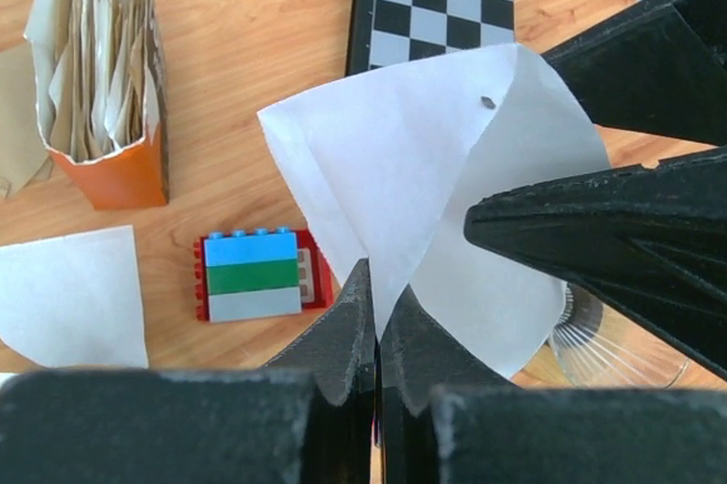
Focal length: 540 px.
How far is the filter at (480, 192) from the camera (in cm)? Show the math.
Physical size ≈ 6.8 cm
Edge pixels: (333, 270), (597, 132)
Size in pixels = √((597 − 333)² + (270 − 132)²) = 298 px
Depth = focal length × physical size / size in pixels = 540 × 6.8 / 298 = 12.3 cm
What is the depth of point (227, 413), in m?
0.033
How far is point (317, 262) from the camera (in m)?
0.434
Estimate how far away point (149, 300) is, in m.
0.412
